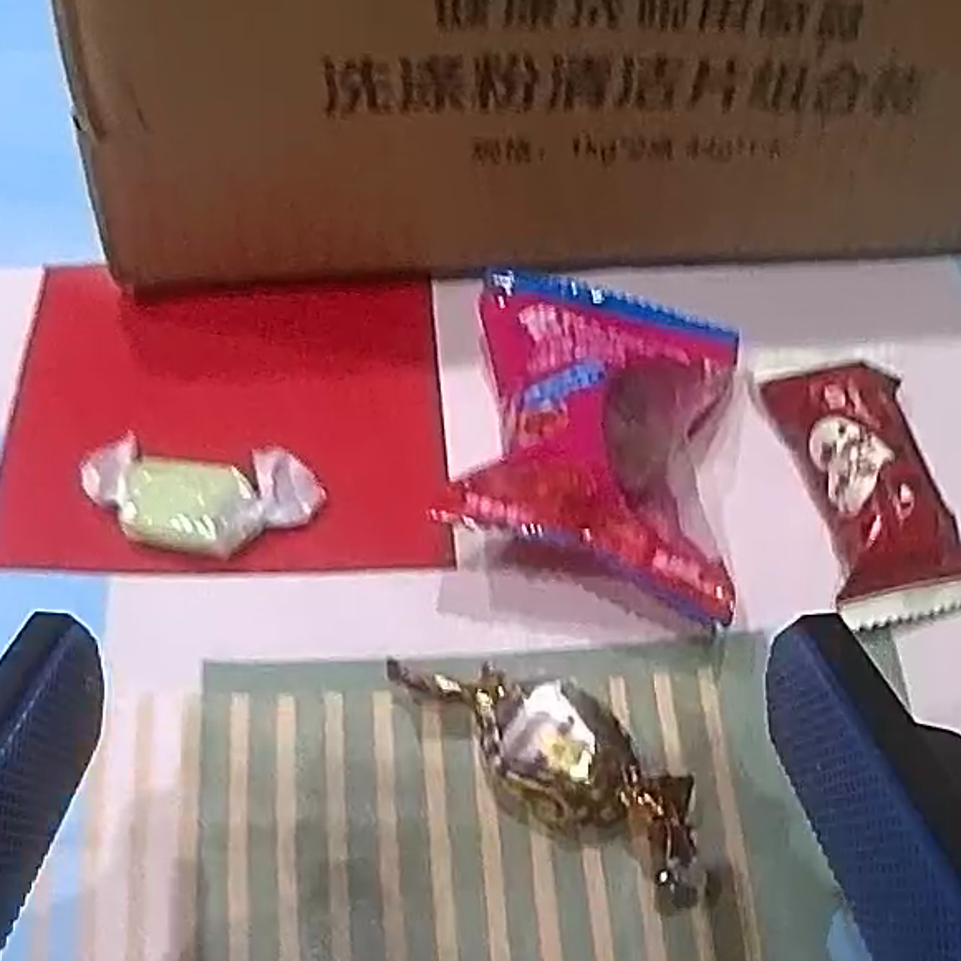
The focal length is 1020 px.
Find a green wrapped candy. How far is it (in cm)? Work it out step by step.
Pixel: (197, 497)
Opposite edges: (87, 495), (320, 508)
Apparent size = √((320 - 87)² + (508 - 495)²) = 233 px
True size ≈ 4.6 cm
Depth = focal length × true size / apparent size = 1020 × 4.6 / 233 = 20.1 cm
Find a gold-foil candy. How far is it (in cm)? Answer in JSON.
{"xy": [562, 763], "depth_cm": 15.0}
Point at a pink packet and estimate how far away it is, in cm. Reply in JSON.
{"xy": [603, 448], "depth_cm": 17.4}
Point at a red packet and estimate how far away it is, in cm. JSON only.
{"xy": [860, 481], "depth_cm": 18.6}
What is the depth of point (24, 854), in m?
0.09
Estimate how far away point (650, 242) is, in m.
0.24
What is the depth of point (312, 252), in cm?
22.6
